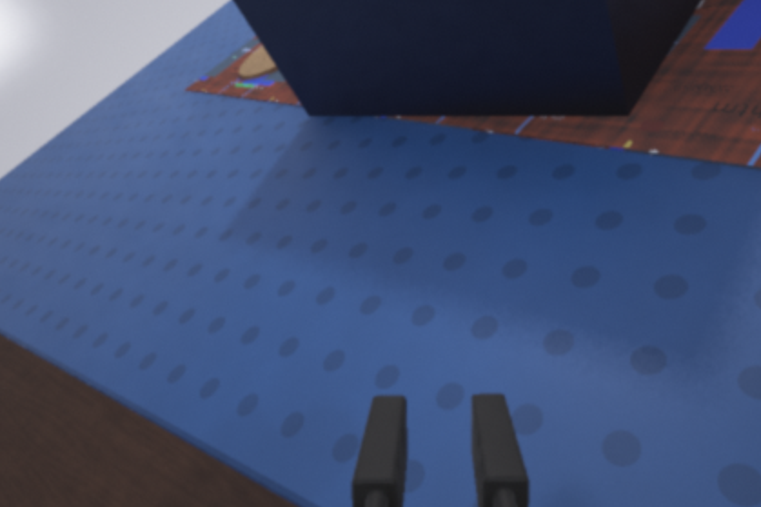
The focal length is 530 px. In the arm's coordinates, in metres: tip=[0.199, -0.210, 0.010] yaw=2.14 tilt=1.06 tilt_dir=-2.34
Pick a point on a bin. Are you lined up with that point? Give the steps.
Bin: at (476, 19)
Where the gripper would land if it went straight down: (499, 496)
Gap right in the image ≈ 0.025 m (as if seen from straight overhead; perspective puts the point's pixel left of the landing spot)
Gap up in the image ≈ 0.174 m
Image right, in the arm's axes = (cos(yaw), sin(yaw)) = (cos(2.14), sin(2.14)) = (-0.539, 0.842)
Image up, in the arm's axes = (-sin(yaw), cos(yaw)) = (-0.842, -0.539)
Move = gap right × image right + gap up × image up = 0.025 × (-0.539, 0.842) + 0.174 × (-0.842, -0.539) = (-0.160, -0.073) m
Goal = tip + move = (0.199, -0.210) + (-0.160, -0.073) = (0.039, -0.283) m
Length of the move = √((-0.160)² + (-0.073)²) = 0.176 m
Lined up (within 0.02 m)? 0.176 ≥ 0.02, so no
